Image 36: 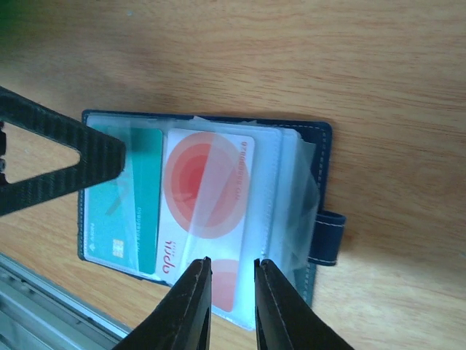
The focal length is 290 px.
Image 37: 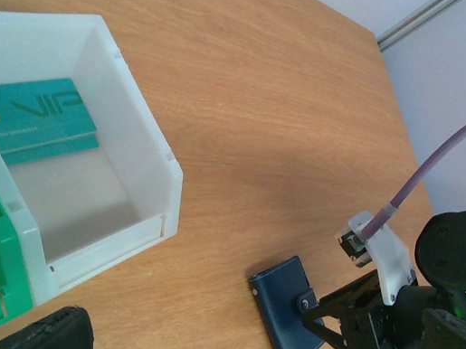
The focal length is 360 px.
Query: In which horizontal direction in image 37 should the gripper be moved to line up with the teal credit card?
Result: left
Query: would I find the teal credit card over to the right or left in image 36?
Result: left
